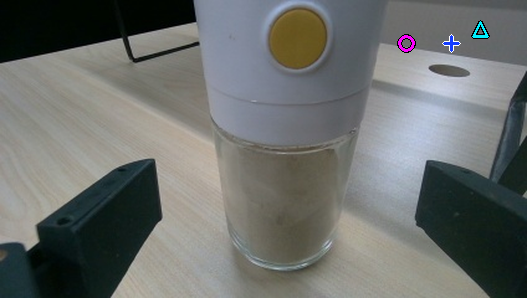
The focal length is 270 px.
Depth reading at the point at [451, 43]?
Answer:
Approximately 1.29 m
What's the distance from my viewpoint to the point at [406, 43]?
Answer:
Approximately 1.42 m
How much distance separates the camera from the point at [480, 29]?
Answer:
Approximately 1.21 m
